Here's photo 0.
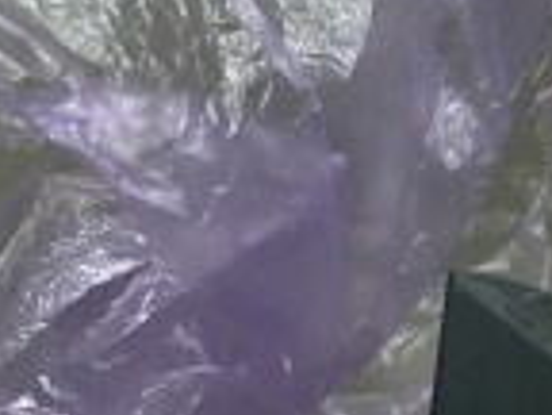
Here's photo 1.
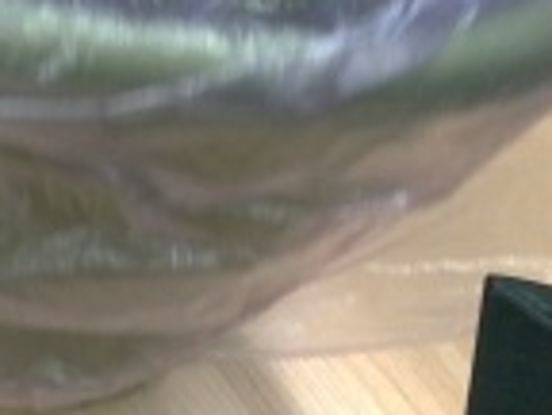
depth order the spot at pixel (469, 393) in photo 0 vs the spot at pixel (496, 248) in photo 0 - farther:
the spot at pixel (496, 248) in photo 0
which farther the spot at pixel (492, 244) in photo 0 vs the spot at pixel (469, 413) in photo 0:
the spot at pixel (492, 244) in photo 0
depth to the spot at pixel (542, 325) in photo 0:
9.2 cm
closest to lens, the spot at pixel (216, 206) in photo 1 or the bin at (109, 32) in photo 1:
the bin at (109, 32) in photo 1
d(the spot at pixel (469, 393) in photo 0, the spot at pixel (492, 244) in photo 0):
8.7 cm
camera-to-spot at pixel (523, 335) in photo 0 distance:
9.1 cm
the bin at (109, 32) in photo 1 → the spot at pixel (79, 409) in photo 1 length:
20.0 cm
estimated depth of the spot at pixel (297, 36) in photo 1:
10.2 cm
